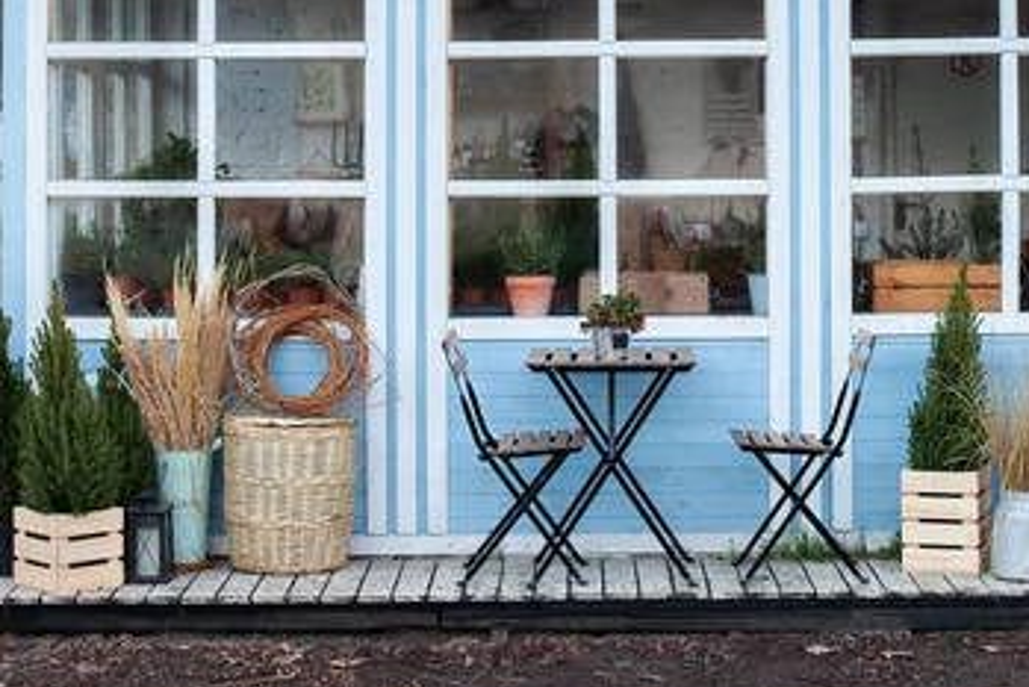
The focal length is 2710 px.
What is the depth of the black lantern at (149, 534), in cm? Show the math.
Edges: (148, 496), (150, 584)
Real size ≈ 30.8 cm
Size in pixels = √((150 - 148)² + (584 - 496)²) = 88 px
Depth = focal length × real size / size in pixels = 2710 × 30.8 / 88 = 948.5 cm
